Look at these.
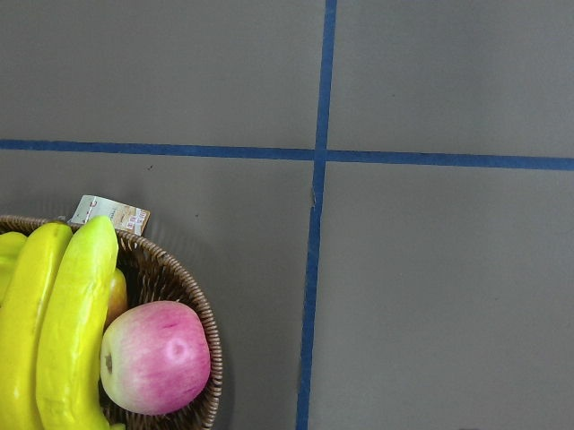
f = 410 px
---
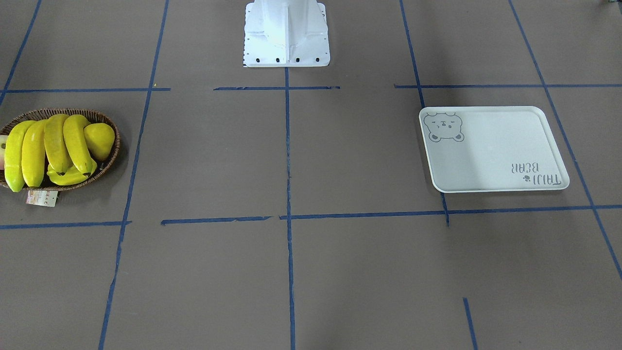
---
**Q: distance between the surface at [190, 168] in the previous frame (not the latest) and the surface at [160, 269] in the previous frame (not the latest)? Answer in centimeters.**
10

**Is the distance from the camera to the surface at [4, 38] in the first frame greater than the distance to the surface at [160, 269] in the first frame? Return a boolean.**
True

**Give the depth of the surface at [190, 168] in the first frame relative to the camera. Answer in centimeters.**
38

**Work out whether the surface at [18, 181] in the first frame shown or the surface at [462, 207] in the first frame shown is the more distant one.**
surface at [18, 181] in the first frame shown

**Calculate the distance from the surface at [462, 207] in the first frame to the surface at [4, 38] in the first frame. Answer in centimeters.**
48

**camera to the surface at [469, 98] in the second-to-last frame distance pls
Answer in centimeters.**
35

